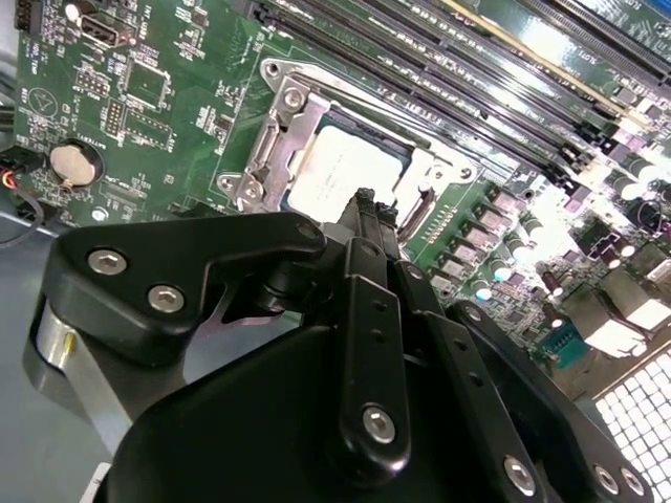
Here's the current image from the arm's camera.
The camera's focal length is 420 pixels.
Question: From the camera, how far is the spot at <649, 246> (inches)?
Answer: 7.8 in

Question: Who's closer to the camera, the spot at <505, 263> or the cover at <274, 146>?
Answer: The cover at <274, 146>

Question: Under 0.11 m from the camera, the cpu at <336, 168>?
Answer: No

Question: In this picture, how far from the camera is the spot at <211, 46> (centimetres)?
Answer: 16.3 cm

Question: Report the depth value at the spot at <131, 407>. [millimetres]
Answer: 64 mm

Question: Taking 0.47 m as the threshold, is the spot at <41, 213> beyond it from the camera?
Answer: No

